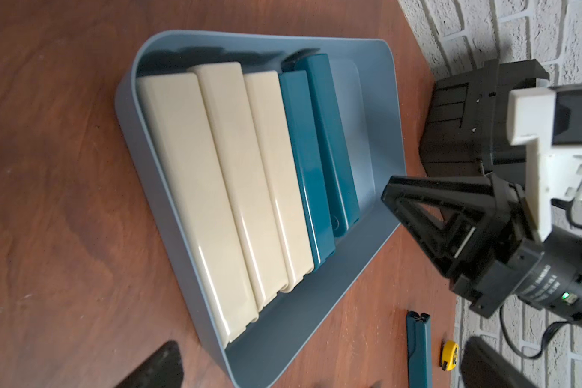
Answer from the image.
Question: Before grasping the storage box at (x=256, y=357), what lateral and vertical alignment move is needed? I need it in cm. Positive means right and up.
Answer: -4.5, -9.1

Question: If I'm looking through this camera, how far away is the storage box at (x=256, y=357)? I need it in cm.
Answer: 18.7

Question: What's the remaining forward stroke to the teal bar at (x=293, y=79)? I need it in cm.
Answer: 14.3

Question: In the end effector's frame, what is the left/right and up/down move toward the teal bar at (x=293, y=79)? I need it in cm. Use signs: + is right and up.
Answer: -2.2, 5.9

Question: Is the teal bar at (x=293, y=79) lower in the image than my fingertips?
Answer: no

